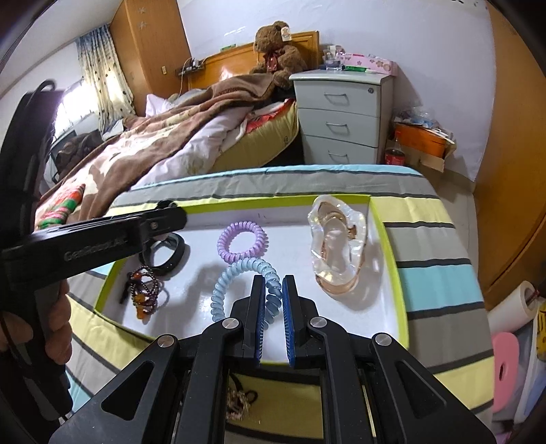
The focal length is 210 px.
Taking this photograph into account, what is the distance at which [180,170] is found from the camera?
56.4 cm

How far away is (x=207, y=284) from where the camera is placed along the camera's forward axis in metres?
0.19

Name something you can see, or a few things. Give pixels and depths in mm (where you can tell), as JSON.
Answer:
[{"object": "tray", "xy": [392, 260], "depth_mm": 140}, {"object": "striped cloth", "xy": [440, 246], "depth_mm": 170}, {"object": "light blue spiral hair tie", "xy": [235, 283]}, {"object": "purple spiral tie", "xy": [241, 240]}, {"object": "dark beaded bracelet", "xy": [145, 290]}, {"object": "black band", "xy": [167, 254]}]

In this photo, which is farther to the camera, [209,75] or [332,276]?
[209,75]

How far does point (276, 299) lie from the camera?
0.12m

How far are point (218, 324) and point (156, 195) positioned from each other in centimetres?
33.8

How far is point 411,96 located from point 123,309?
1.39 metres

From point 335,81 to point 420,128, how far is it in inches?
19.92

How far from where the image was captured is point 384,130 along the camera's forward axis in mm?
786

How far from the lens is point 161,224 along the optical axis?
14.8 centimetres

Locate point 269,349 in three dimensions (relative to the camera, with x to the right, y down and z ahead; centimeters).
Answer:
(-0.1, 9.2, 14.2)

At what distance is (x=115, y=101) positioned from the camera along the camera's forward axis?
1653 mm

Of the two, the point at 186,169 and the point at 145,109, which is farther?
the point at 145,109

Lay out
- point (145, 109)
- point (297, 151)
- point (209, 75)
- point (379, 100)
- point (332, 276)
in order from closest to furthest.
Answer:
point (332, 276), point (379, 100), point (297, 151), point (209, 75), point (145, 109)

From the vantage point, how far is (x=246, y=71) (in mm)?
1271

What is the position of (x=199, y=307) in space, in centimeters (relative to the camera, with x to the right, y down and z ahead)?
(-6.6, 7.1, 17.5)

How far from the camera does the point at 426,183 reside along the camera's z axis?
23.9 cm

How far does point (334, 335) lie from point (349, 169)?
26.9 cm
